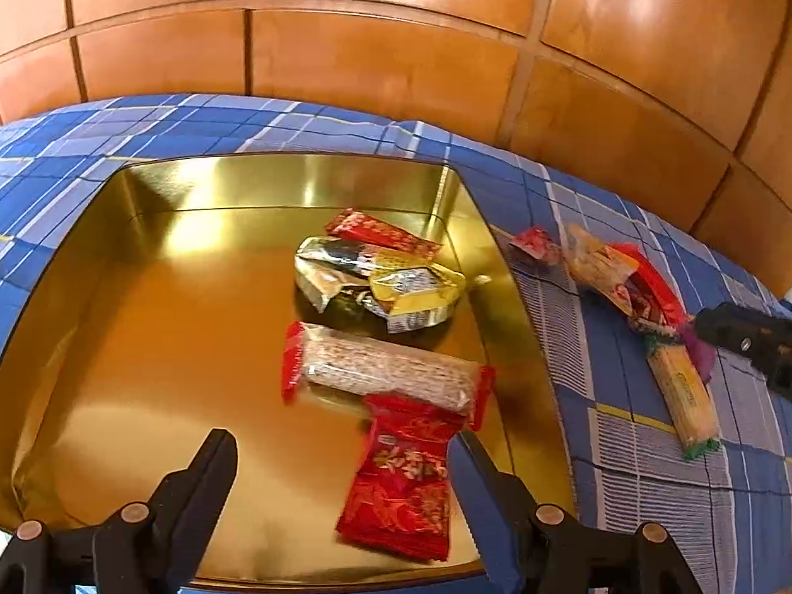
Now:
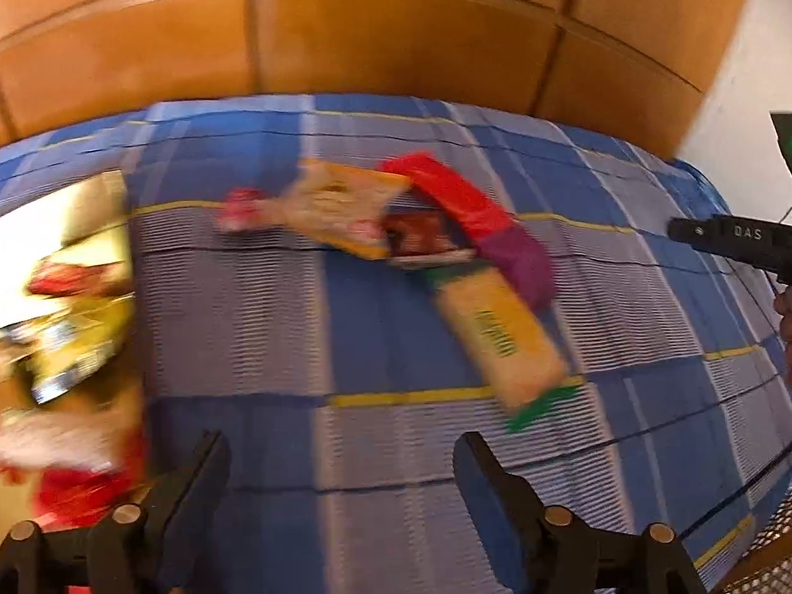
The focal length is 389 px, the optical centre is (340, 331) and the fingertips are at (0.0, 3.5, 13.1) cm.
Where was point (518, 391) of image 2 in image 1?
[696, 431]
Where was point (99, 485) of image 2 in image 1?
[444, 420]
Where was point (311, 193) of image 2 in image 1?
[590, 252]
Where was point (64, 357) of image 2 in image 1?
[422, 300]
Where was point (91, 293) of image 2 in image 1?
[425, 259]
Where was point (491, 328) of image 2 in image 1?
[684, 386]
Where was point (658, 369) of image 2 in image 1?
[758, 453]
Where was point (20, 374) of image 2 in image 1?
[342, 300]
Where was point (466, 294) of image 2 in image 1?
[671, 358]
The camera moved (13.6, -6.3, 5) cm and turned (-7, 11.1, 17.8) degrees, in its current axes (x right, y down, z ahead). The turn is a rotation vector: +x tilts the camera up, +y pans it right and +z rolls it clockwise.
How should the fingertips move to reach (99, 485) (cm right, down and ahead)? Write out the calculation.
Match in image 1: (444, 420)
Lens distortion: too large to triangulate
Depth by eye: about 14.5 cm
Right of the camera: about -11.3 cm
Down from the camera: about 7.2 cm
Offset = (right, down, depth) - fingertips = (-11.3, 7.2, 14.5) - (0.0, 3.5, 13.1) = (-11.3, 3.7, 1.4) cm
Would closing now pinch that exact spot? no
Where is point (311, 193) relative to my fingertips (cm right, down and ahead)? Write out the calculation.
Match in image 1: (590, 252)
Lens distortion: too large to triangulate
Depth by eye: about 23.6 cm
Right of the camera: about -1.8 cm
Down from the camera: about -8.8 cm
Offset = (right, down, depth) - fingertips = (-1.8, -8.8, 23.6) - (0.0, 3.5, 13.1) = (-1.8, -12.3, 10.5) cm
Would closing now pinch that exact spot? no
